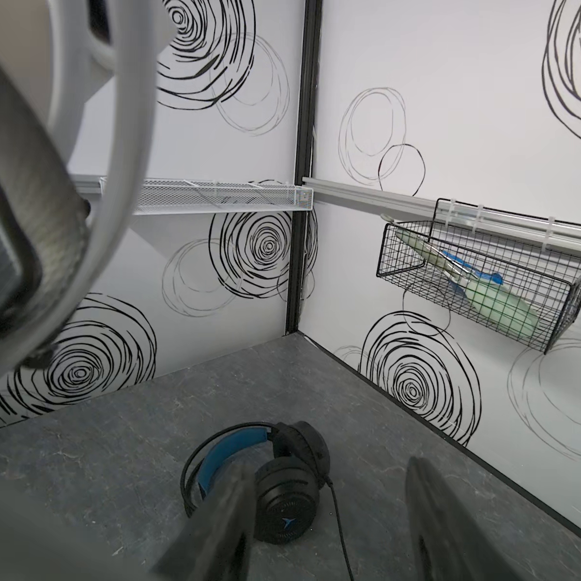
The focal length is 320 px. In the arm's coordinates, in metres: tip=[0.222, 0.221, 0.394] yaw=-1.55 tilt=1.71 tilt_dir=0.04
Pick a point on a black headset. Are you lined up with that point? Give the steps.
Black headset: pixel (277, 483)
Going straight down, the gripper lands: below the picture
Gap right in the picture: about -0.027 m
Gap up in the picture: about 0.252 m
Picture right, in the arm's axes = (cos(yaw), sin(yaw)) = (cos(-1.55), sin(-1.55)) = (0.021, -1.000)
Picture up, in the arm's axes = (-sin(yaw), cos(yaw)) = (1.000, 0.021)
Move = gap right * picture right + gap up * picture up = -0.027 * (0.021, -1.000) + 0.252 * (1.000, 0.021) = (0.251, 0.032) m
Goal = tip + move = (0.222, 0.221) + (0.251, 0.032) = (0.473, 0.253) m
Length of the move = sqrt(0.251^2 + 0.032^2) = 0.253 m
Lined up (within 0.02 m)? 0.253 >= 0.02, so no
